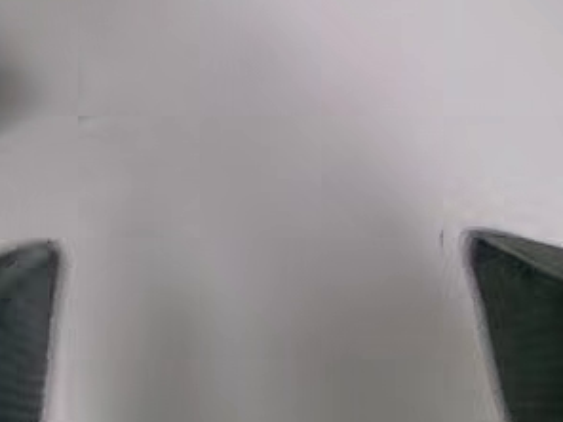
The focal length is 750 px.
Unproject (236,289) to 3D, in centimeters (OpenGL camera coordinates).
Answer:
(-1.0, -1.7, -16.2)

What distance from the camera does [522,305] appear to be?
0.088 meters

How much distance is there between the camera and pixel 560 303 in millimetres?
79

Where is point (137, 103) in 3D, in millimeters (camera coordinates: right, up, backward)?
(-35, 26, -183)

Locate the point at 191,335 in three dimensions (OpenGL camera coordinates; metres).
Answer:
(-0.018, -0.025, -0.151)

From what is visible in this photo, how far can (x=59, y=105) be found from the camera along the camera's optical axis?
174 mm

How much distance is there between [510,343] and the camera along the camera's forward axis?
0.091 meters

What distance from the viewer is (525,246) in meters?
0.097

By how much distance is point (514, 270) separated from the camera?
0.301 ft

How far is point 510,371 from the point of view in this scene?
0.091 meters

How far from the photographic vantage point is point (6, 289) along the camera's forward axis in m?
0.076

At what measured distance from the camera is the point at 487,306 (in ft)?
0.328
